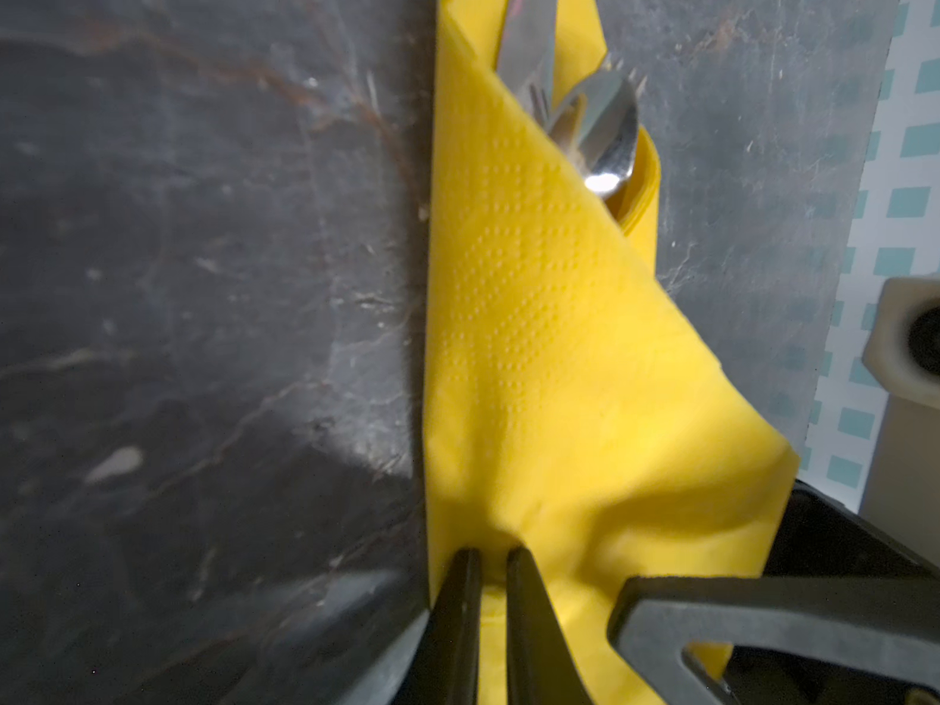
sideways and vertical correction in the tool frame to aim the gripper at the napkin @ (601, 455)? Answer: 2.8 cm to the right, 2.0 cm up
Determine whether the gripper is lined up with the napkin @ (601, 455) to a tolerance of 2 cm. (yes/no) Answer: no
